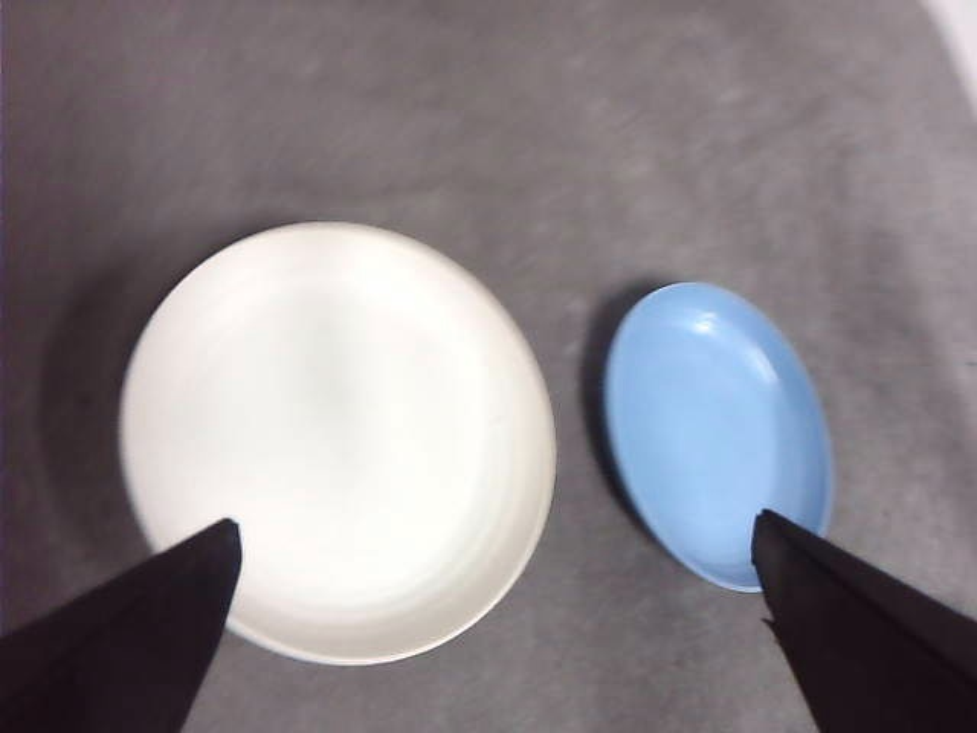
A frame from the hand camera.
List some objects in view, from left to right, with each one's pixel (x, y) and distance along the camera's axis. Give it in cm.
white plate: [376, 429]; 34.7 cm
blue oval dish: [715, 420]; 47.2 cm

